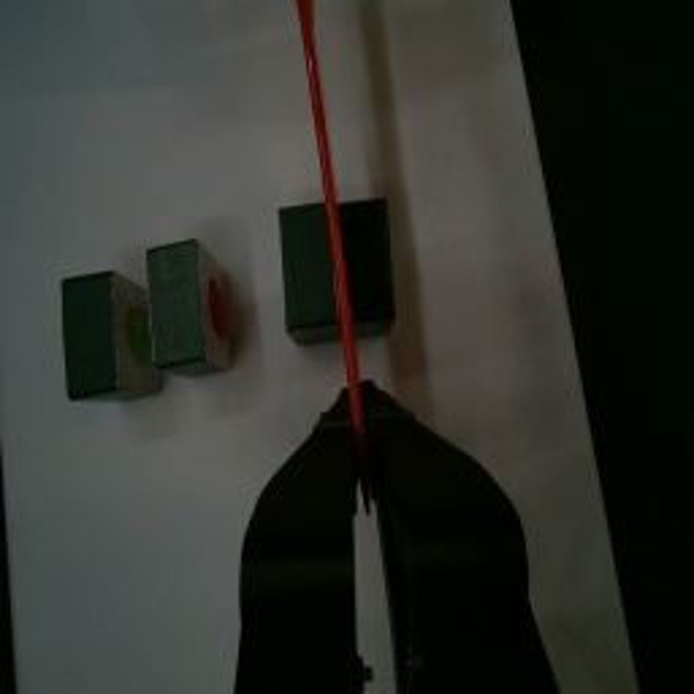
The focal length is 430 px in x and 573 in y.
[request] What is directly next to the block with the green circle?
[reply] The block with the red circle
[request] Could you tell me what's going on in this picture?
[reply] A black gripper is holding a thin red strand above a pale, flat surface. Three dark green blocks sit on the surface, and two of them show a colored circle on one side, one green and one red. The area beyond the right edge of the surface is almost black.
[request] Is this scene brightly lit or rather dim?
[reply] Rather dim
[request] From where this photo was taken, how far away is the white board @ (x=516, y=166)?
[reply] 18.9 centimetres
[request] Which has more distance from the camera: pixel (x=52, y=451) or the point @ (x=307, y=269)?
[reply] pixel (x=52, y=451)
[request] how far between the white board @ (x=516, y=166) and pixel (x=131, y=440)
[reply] 19.6 centimetres
